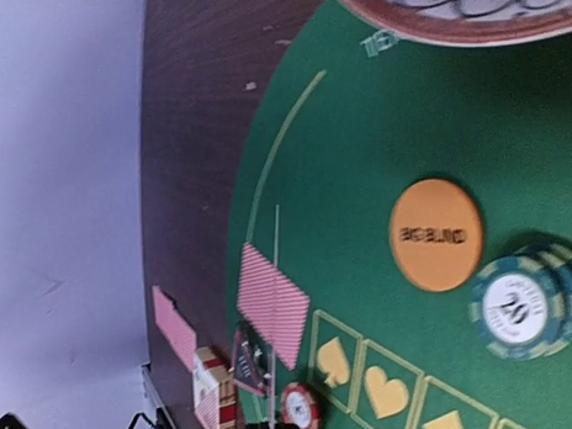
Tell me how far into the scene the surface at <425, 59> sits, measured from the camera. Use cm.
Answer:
The depth is 17.1 centimeters.
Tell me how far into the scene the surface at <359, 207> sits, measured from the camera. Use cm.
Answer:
The depth is 21.9 centimeters.
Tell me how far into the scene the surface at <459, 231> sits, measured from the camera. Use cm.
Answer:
The depth is 16.3 centimeters.
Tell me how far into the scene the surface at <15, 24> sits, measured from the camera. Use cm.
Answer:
The depth is 50.9 centimeters.
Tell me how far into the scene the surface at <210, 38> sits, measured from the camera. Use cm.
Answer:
The depth is 36.9 centimeters.
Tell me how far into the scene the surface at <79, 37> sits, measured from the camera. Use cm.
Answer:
The depth is 57.1 centimeters.
